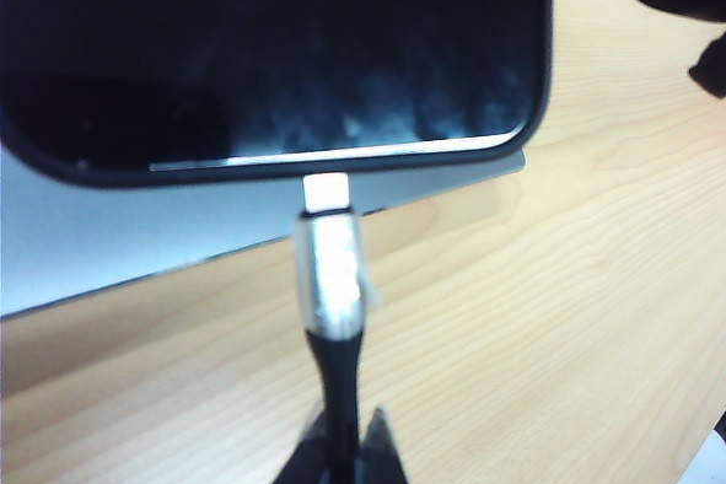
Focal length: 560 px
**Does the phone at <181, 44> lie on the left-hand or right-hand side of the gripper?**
left

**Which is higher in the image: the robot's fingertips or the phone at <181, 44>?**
the phone at <181, 44>

